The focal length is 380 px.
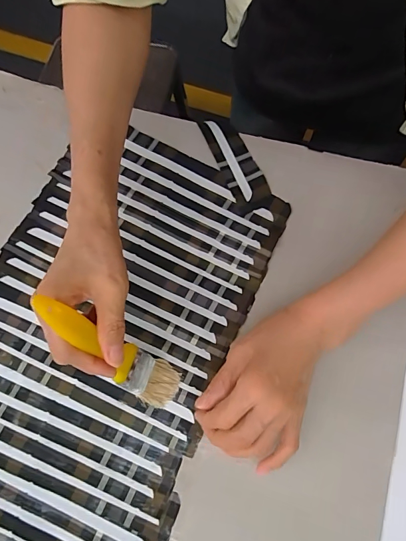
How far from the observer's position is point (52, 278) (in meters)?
0.283

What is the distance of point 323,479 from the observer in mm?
341

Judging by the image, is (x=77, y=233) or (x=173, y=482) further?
(x=173, y=482)

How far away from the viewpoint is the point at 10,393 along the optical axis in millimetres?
377

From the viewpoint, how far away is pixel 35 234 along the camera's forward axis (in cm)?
42.5

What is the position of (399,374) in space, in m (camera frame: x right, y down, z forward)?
(0.188, 0.100, 0.360)

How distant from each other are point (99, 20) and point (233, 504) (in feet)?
1.424

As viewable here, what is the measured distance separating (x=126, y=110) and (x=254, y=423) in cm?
29.0

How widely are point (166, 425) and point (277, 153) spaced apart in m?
0.311

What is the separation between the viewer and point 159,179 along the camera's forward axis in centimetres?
43.2

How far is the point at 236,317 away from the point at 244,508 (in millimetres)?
172

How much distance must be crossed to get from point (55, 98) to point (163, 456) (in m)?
0.422

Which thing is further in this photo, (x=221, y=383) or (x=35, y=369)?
(x=35, y=369)

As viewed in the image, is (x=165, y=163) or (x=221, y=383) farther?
(x=165, y=163)

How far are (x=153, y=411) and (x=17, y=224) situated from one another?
9.89 inches

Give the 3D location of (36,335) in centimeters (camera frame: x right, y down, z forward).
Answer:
(-16.7, 6.5, 39.0)

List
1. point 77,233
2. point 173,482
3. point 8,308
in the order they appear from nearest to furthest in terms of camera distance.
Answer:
point 77,233 → point 173,482 → point 8,308

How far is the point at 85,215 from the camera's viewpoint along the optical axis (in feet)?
0.996

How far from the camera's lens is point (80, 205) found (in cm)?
30.9

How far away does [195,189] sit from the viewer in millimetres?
430

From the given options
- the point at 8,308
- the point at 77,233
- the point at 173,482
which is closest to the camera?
the point at 77,233

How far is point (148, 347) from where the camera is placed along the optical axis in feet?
1.251

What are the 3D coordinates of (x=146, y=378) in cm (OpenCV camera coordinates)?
(-5.2, 9.9, 35.4)
